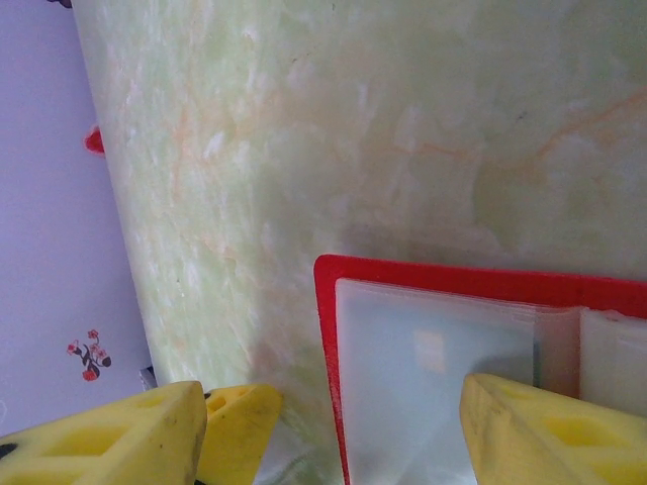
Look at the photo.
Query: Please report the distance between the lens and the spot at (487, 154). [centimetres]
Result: Around 8.9 cm.
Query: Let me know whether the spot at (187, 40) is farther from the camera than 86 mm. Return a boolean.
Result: true
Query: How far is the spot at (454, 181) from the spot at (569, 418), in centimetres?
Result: 5.6 cm
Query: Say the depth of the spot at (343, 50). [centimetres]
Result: Around 11.7 cm.
